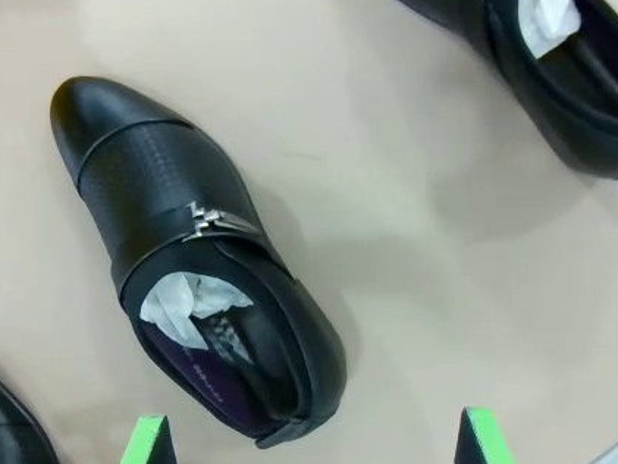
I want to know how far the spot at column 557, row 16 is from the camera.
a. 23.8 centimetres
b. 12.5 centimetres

a. 23.8 centimetres

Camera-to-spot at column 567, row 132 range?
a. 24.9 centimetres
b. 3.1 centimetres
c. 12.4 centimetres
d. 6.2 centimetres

a. 24.9 centimetres

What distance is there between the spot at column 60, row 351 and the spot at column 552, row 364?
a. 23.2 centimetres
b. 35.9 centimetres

b. 35.9 centimetres

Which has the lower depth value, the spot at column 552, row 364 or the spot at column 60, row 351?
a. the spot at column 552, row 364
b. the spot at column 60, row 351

a. the spot at column 552, row 364

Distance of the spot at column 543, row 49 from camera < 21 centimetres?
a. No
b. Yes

a. No

